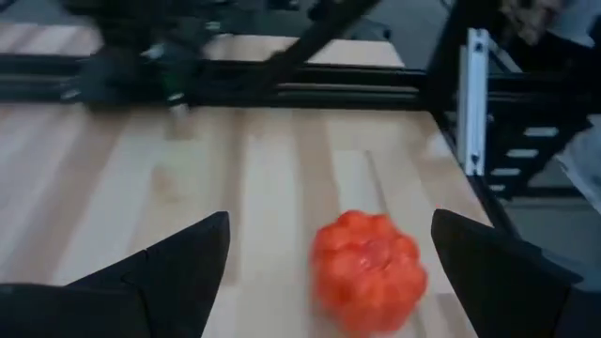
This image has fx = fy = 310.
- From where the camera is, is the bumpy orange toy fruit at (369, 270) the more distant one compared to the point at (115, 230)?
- no
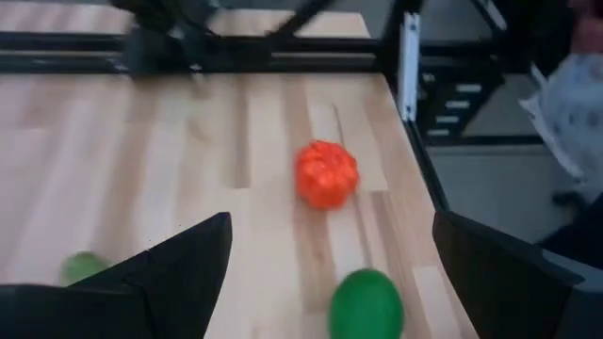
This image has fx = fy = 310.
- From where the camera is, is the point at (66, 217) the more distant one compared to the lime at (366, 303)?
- yes
